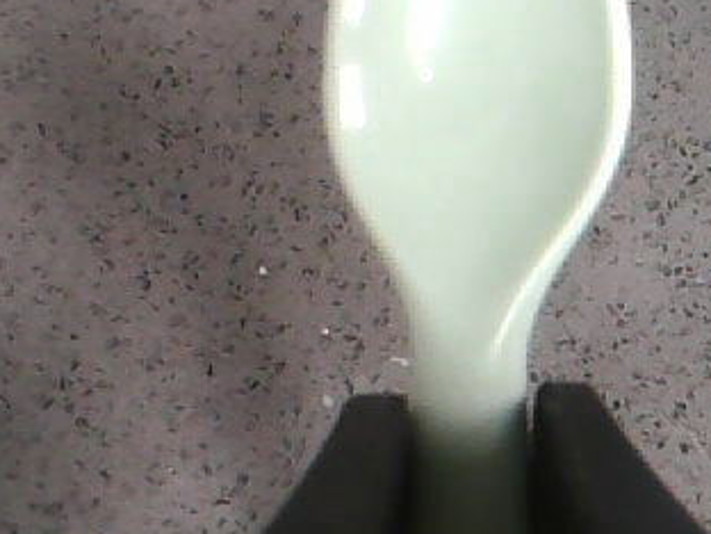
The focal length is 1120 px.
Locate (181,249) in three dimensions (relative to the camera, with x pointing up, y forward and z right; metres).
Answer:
(0.004, 0.280, -0.042)

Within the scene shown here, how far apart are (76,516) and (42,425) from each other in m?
0.022

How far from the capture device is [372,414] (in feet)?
0.363

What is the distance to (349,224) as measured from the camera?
279 millimetres

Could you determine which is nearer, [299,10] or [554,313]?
[554,313]

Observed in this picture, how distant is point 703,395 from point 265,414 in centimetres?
10.3

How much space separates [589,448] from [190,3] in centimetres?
22.5

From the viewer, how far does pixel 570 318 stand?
27.0cm

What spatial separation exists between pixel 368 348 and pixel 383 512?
0.178 m

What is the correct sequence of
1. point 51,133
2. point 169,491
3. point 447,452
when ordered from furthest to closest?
point 51,133 > point 169,491 > point 447,452

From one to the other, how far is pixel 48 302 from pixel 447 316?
0.182 meters

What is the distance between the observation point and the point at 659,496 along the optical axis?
0.306 feet

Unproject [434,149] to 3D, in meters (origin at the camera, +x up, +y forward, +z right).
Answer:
(0.013, 0.120, 0.008)

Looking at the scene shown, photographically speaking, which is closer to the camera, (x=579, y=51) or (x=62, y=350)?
(x=579, y=51)

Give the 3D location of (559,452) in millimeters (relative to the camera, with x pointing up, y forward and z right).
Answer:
(-17, 101, 18)

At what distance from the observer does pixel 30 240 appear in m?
0.283

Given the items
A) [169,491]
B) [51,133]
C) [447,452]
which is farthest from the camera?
[51,133]

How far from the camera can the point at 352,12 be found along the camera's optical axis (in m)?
0.121

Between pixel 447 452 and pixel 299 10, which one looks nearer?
pixel 447 452

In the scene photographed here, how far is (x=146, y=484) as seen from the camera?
26.6 cm

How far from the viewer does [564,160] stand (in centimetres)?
11.5

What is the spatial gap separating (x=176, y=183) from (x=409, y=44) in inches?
6.79

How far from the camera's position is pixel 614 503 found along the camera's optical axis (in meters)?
0.092
